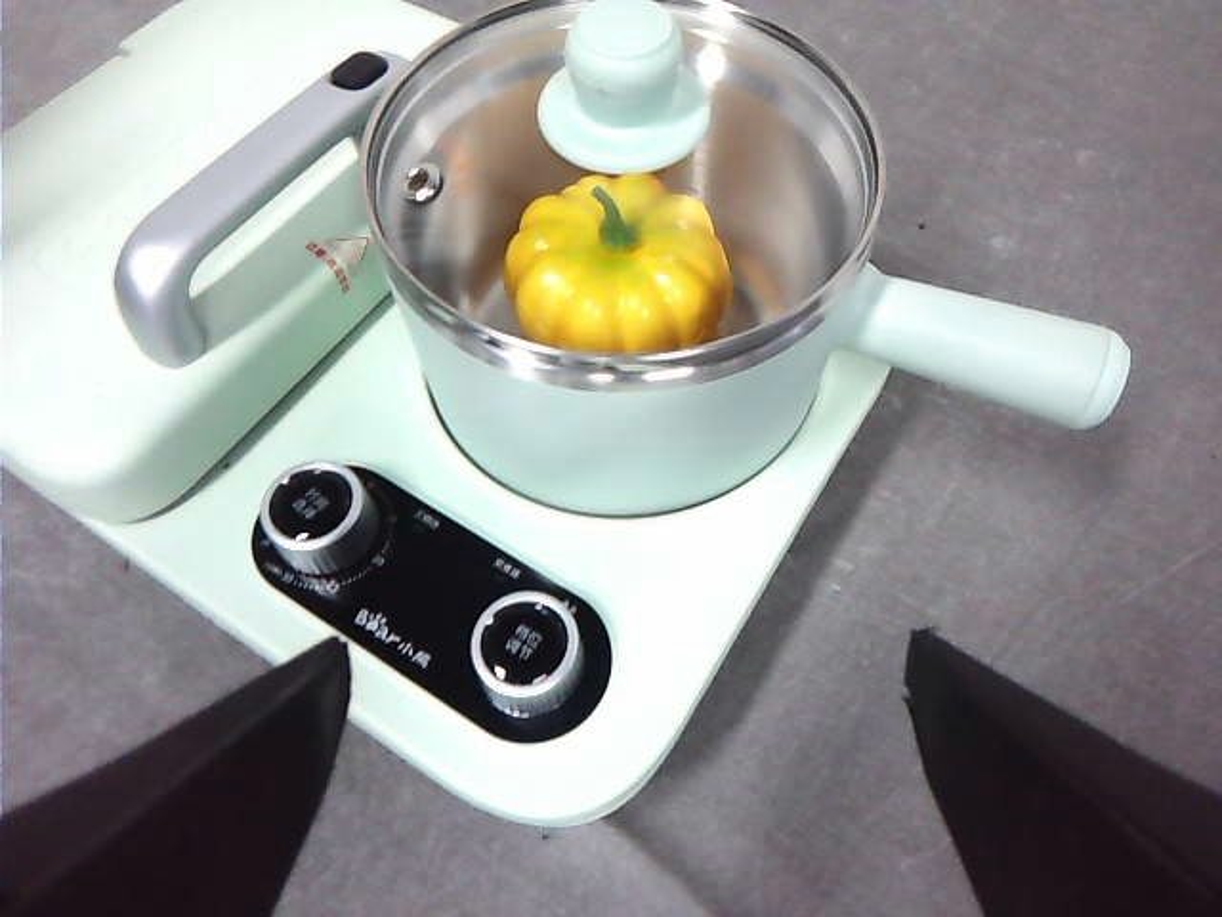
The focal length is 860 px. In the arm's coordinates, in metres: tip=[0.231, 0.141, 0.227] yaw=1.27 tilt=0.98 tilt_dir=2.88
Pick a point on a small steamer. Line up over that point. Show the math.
Small steamer: pixel (631, 411)
Going straight down, the gripper lands at: (659, 890)
Error right in the picture ≈ -0.004 m
Error up in the picture ≈ 0.102 m
Picture right, in the arm's axes = (cos(yaw), sin(yaw)) = (cos(1.27), sin(1.27)) = (0.296, 0.955)
Picture up, in the arm's axes = (-sin(yaw), cos(yaw)) = (-0.955, 0.296)
Move = error right · picture right + error up · picture up = -0.004 · (0.296, 0.955) + 0.102 · (-0.955, 0.296) = (-0.099, 0.026) m
Target = tip + move = (0.231, 0.141) + (-0.099, 0.026) = (0.132, 0.167) m
Length of the move = √((-0.099)² + 0.026²) = 0.102 m
Lined up already (within 0.02 m)? 0.102 ≥ 0.02, so no
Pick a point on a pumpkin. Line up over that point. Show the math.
Pumpkin: pixel (619, 266)
Going straight down, the gripper lands at: (659, 890)
Error right in the picture ≈ -0.009 m
Error up in the picture ≈ 0.173 m
Picture right, in the arm's axes = (cos(yaw), sin(yaw)) = (cos(1.27), sin(1.27)) = (0.296, 0.955)
Picture up, in the arm's axes = (-sin(yaw), cos(yaw)) = (-0.955, 0.296)
Move = error right · picture right + error up · picture up = -0.009 · (0.296, 0.955) + 0.173 · (-0.955, 0.296) = (-0.168, 0.043) m
Target = tip + move = (0.231, 0.141) + (-0.168, 0.043) = (0.063, 0.184) m
Length of the move = √((-0.168)² + 0.043²) = 0.173 m
Lined up already (within 0.02 m)? 0.173 ≥ 0.02, so no
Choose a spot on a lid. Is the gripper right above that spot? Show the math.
Lid: pixel (623, 86)
Going straight down, the gripper lands at: (659, 890)
Error right in the picture ≈ -0.004 m
Error up in the picture ≈ 0.160 m
Picture right, in the arm's axes = (cos(yaw), sin(yaw)) = (cos(1.27), sin(1.27)) = (0.296, 0.955)
Picture up, in the arm's axes = (-sin(yaw), cos(yaw)) = (-0.955, 0.296)
Move = error right · picture right + error up · picture up = -0.004 · (0.296, 0.955) + 0.160 · (-0.955, 0.296) = (-0.154, 0.044) m
Target = tip + move = (0.231, 0.141) + (-0.154, 0.044) = (0.077, 0.185) m
Length of the move = √((-0.154)² + 0.044²) = 0.160 m
Lined up (within 0.02 m)? 0.160 ≥ 0.02, so no
